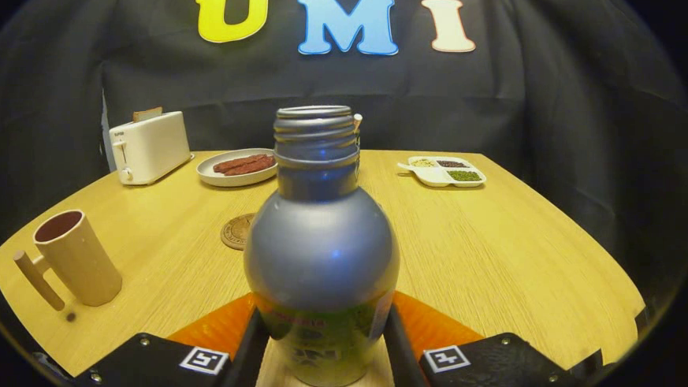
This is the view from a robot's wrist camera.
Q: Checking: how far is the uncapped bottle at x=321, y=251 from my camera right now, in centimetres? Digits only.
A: 8
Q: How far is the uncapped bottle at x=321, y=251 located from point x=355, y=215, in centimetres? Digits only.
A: 2
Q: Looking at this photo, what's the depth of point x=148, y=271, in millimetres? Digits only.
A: 231
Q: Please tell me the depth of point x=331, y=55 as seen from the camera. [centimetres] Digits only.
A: 69
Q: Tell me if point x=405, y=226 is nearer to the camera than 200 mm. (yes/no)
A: no
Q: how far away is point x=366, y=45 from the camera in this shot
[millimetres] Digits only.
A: 674
